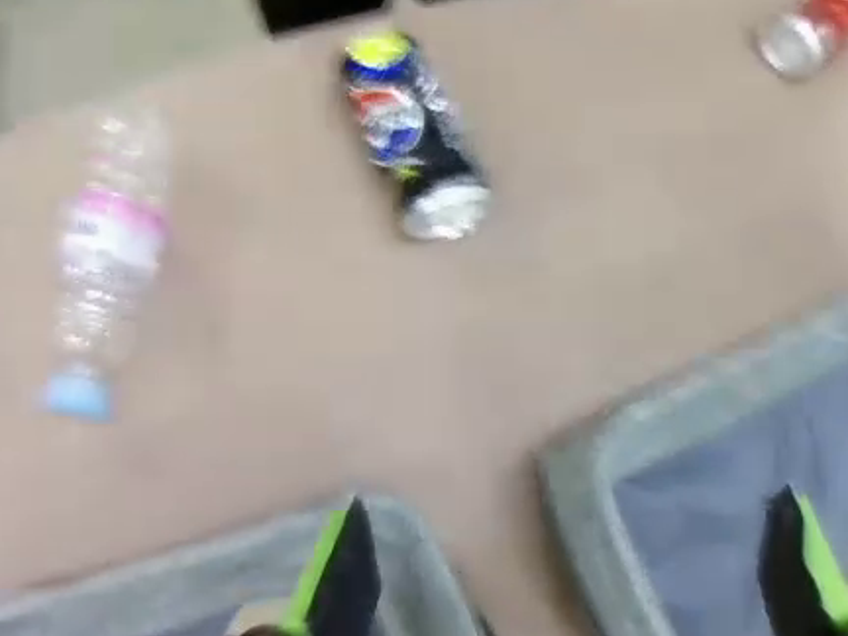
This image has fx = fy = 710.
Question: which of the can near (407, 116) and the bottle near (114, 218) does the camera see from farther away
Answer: The can.

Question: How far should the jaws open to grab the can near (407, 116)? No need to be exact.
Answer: 0.05 meters.

